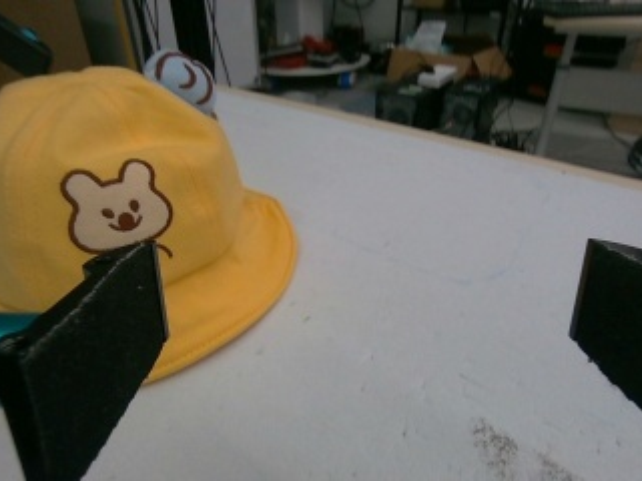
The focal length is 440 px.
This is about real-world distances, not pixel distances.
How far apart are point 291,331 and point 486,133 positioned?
69.13 inches

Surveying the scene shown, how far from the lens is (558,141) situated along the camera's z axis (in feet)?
6.678

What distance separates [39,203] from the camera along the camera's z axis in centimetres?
18.4

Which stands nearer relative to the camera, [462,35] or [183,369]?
[183,369]

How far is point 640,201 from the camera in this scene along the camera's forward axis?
0.343m

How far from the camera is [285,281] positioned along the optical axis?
0.868 feet

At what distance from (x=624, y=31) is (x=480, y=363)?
4.329 feet

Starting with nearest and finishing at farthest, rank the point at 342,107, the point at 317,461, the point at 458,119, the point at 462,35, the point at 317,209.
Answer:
the point at 317,461 < the point at 317,209 < the point at 458,119 < the point at 342,107 < the point at 462,35

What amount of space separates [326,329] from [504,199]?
0.655 feet

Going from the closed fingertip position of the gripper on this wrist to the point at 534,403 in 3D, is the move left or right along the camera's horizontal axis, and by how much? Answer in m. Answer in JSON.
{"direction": "right", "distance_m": 0.087}

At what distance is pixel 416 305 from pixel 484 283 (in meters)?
0.049

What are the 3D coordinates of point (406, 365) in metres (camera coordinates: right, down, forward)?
(0.042, 0.061, 0.214)

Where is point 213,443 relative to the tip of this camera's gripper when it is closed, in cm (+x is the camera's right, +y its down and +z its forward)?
(-5.4, 7.9, 6.9)

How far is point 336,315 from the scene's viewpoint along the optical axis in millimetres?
243

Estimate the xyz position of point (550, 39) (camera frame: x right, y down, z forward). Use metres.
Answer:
(1.213, -1.065, 2.284)

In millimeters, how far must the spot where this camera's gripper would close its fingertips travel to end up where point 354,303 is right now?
142

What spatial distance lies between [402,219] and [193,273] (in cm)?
16.3

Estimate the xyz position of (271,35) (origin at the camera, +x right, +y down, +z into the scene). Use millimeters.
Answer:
(-311, -1305, 2756)

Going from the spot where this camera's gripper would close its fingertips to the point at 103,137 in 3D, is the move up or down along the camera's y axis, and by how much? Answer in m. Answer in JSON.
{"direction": "up", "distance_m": 0.055}

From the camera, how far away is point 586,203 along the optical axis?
342mm

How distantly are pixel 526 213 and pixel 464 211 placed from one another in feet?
0.153

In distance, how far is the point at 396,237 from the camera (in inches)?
12.01

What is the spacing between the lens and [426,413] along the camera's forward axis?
19.2 centimetres

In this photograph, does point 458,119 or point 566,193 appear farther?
point 458,119

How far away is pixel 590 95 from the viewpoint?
1560 millimetres

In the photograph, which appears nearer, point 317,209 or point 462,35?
point 317,209

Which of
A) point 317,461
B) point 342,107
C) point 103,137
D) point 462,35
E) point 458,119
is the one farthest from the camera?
point 462,35
